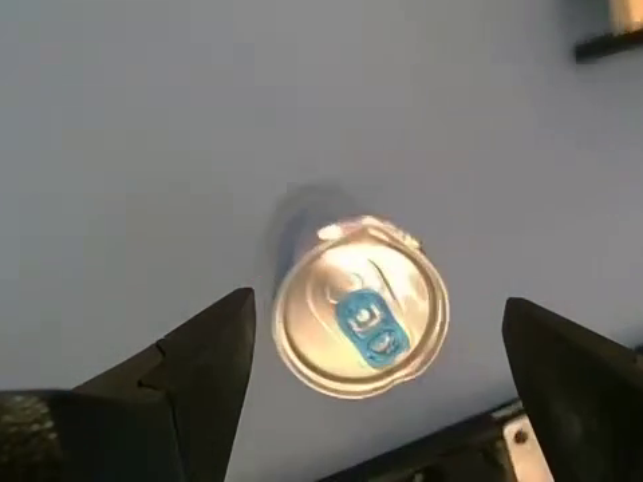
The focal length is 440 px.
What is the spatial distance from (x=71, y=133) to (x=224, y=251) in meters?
0.097

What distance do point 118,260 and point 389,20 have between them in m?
0.196

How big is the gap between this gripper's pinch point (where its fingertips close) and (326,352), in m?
0.024

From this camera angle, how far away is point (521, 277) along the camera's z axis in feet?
0.914

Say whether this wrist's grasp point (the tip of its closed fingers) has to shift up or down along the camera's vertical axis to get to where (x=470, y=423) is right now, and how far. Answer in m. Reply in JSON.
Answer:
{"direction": "down", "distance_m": 0.106}

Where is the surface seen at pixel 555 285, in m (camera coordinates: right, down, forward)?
(0.157, 0.030, 0.283)

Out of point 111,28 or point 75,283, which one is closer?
point 111,28

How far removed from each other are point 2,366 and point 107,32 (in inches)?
7.50

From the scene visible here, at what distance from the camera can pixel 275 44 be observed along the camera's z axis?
0.228 metres

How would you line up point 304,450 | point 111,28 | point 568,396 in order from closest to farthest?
point 568,396, point 111,28, point 304,450

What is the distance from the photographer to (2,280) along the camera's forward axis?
24.0 cm

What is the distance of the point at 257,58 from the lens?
229 millimetres

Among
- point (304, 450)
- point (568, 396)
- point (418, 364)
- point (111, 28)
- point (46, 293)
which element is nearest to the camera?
point (568, 396)

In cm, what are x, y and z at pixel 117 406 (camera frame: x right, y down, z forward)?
(-2.5, 2.0, 5.4)

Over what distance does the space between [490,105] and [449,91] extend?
2.7cm

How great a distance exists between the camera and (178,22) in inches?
8.67

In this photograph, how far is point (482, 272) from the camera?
274 millimetres

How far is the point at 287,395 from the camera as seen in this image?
0.279m

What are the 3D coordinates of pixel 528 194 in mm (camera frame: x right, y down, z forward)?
(130, -29, 265)

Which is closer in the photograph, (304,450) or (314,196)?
(314,196)

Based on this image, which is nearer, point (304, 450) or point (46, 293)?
point (46, 293)

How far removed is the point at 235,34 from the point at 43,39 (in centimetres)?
9.0

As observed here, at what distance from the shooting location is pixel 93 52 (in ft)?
0.718

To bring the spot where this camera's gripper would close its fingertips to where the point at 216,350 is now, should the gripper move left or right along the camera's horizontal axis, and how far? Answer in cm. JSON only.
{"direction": "left", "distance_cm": 3.5}

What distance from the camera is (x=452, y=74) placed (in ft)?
0.793

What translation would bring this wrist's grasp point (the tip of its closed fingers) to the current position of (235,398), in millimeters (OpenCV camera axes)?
(-34, 13, -18)
